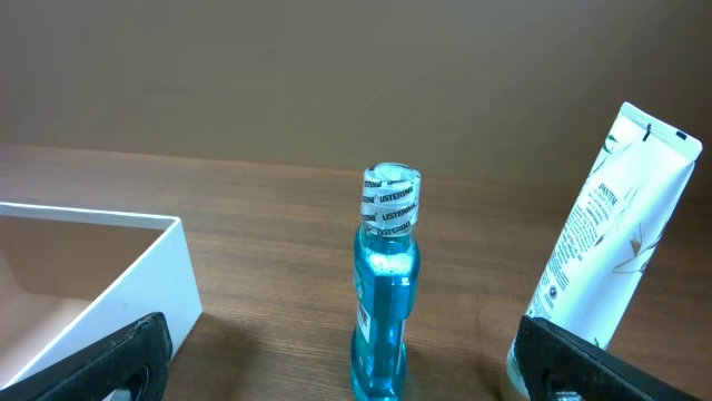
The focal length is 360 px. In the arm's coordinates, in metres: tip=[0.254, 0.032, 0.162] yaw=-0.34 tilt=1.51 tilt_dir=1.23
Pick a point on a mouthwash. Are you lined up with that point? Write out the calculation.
Mouthwash: at (386, 301)
Going straight down, the gripper lands: below the image
Offset right in the image ≈ 0.020 m
Offset up in the image ≈ 0.080 m
Image right, in the arm's axes = (cos(yaw), sin(yaw)) = (cos(-0.34), sin(-0.34)) = (0.943, -0.333)
Image up, in the arm's axes = (-sin(yaw), cos(yaw)) = (0.333, 0.943)
Move = offset right · image right + offset up · image up = 0.020 · (0.943, -0.333) + 0.080 · (0.333, 0.943) = (0.045, 0.069) m
Goal = tip + move = (0.254, 0.032) + (0.045, 0.069) = (0.299, 0.101) m
Distance to move = √(0.045² + 0.069²) = 0.082 m
Lined up (within 0.02 m)? 0.082 ≥ 0.02, so no
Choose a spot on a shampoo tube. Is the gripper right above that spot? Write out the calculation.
Shampoo tube: at (606, 251)
Going straight down, the gripper lands: below the image
Offset right in the image ≈ 0.128 m
Offset up in the image ≈ 0.081 m
Image right, in the arm's axes = (cos(yaw), sin(yaw)) = (cos(-0.34), sin(-0.34)) = (0.943, -0.333)
Image up, in the arm's axes = (-sin(yaw), cos(yaw)) = (0.333, 0.943)
Move = offset right · image right + offset up · image up = 0.128 · (0.943, -0.333) + 0.081 · (0.333, 0.943) = (0.148, 0.034) m
Goal = tip + move = (0.254, 0.032) + (0.148, 0.034) = (0.402, 0.066) m
Distance to move = √(0.148² + 0.034²) = 0.152 m
Lined up (within 0.02 m)? 0.152 ≥ 0.02, so no
